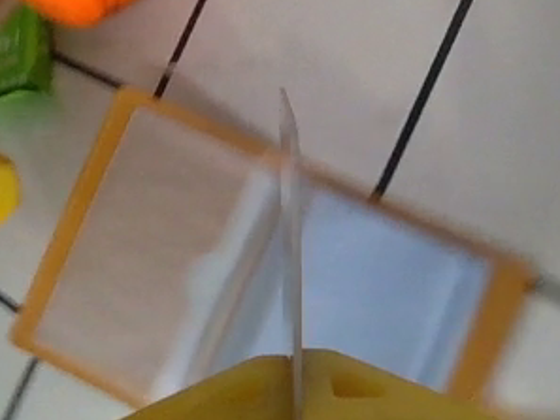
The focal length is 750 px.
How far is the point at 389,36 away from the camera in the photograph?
0.841 feet

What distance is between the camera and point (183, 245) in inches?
10.67

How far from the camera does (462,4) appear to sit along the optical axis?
24.7cm

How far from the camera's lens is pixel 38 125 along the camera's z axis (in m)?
0.315

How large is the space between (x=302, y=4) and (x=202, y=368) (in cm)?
13.5

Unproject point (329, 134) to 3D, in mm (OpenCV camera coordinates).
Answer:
(17, -27, 261)

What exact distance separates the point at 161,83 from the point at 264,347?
111mm

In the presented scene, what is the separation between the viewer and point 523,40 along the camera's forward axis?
23.8 cm

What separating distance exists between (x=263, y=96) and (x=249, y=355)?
0.301ft

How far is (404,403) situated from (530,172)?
0.561 ft

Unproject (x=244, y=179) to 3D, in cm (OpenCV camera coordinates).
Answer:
(-1.3, -1.1, 26.6)

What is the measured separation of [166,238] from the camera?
275 millimetres

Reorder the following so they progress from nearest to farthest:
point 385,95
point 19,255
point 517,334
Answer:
1. point 517,334
2. point 385,95
3. point 19,255

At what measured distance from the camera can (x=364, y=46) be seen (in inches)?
10.22

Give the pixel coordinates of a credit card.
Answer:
(291, 210)

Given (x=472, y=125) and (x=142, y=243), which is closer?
(x=472, y=125)

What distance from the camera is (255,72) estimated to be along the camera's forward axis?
276mm

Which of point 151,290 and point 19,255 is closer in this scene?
point 151,290
